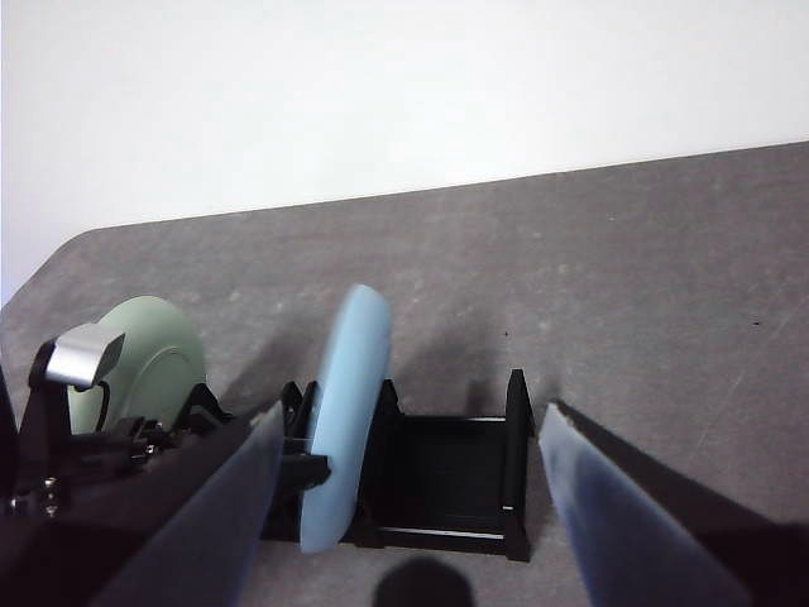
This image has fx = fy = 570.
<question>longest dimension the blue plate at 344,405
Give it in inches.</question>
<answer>7.1 in</answer>
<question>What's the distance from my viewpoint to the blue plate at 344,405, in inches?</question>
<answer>13.6 in</answer>
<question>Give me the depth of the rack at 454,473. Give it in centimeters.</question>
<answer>48.2 cm</answer>
